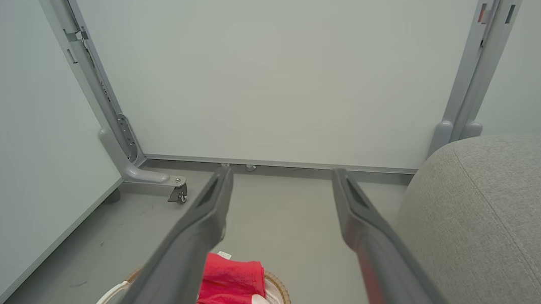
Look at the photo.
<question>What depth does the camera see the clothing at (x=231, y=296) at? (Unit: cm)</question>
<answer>39.7 cm</answer>
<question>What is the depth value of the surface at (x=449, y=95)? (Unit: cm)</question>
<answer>57.5 cm</answer>
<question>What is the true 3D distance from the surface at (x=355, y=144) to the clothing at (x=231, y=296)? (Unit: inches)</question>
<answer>19.7 in</answer>
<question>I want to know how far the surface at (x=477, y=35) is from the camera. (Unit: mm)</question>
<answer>501 mm</answer>
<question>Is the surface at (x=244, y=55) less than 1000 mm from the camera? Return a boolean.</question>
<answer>true</answer>
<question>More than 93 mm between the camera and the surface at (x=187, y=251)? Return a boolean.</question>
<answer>false</answer>
